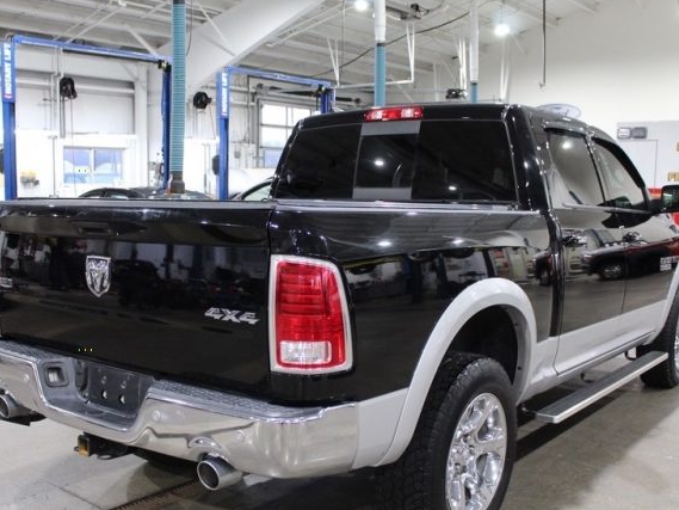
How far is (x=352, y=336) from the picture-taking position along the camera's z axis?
7.11 feet

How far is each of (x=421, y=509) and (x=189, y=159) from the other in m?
15.7

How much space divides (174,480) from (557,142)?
2.46m

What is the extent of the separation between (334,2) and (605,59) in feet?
29.2

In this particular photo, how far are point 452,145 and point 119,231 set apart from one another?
5.61 ft

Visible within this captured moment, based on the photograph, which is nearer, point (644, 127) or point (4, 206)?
point (4, 206)

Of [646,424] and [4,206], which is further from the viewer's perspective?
[646,424]

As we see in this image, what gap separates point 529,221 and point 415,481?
1252 millimetres

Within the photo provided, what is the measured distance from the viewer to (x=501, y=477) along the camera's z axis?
2.90 meters

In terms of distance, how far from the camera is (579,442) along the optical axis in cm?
412

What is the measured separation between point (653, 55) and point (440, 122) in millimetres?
19519

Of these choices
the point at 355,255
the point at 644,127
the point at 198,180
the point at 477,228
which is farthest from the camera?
the point at 198,180

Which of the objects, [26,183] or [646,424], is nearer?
[646,424]

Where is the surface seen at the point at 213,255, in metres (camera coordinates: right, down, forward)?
(-0.38, 0.00, 2.27)

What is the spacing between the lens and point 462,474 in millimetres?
2746

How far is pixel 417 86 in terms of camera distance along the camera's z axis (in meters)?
26.6

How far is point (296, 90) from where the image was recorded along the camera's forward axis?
25.4 metres

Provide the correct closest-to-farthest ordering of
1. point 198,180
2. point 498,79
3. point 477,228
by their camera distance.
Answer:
point 477,228
point 198,180
point 498,79

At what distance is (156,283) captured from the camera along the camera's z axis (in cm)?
242

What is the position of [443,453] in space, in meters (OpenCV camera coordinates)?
(0.35, 0.67, 2.51)

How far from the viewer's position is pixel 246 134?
81.7 ft

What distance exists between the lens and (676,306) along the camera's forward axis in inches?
196

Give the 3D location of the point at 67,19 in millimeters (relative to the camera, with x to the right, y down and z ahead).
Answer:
(-6125, -5282, 16975)
